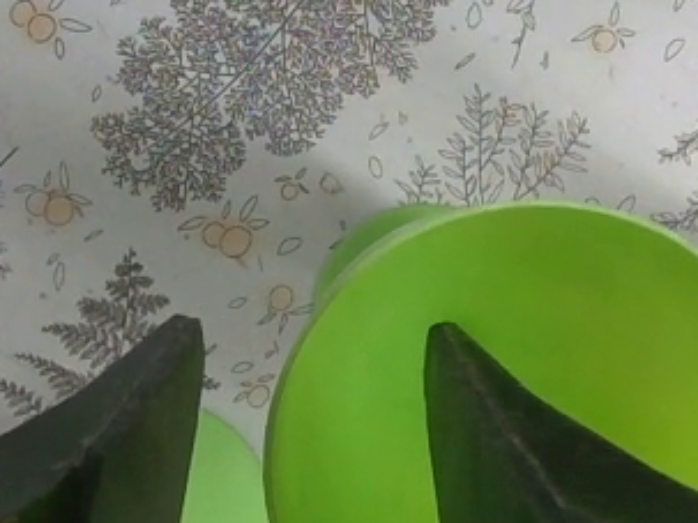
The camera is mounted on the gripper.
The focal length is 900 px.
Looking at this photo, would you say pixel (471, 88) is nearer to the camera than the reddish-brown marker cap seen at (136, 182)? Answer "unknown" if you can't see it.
unknown
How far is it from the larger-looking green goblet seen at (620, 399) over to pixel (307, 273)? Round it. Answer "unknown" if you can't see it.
16 cm.
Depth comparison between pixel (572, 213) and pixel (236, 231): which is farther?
Pixel (236, 231).
